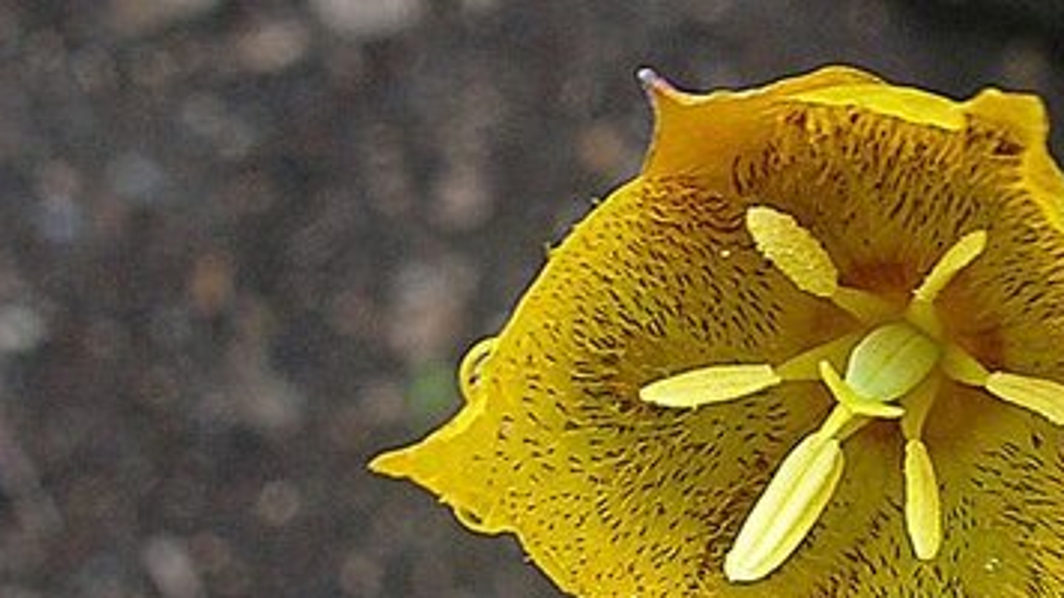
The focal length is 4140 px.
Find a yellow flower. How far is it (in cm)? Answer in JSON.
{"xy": [829, 423], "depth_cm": 25.8}
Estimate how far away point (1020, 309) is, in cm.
26.2
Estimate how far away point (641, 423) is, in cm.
27.1
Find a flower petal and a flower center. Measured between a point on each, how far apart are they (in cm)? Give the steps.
Flower petal: at (599, 426), depth ~ 26.9 cm
Flower center: at (862, 393), depth ~ 26.1 cm
Gap across the image ~ 1.7 cm
Depth gap = 26.9 - 26.1 = 0.8 cm
Distance = sqrt(gap across the image**2 + depth gap**2) = sqrt(1.7**2 + 0.8**2) = 1.9 cm
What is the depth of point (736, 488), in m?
0.274
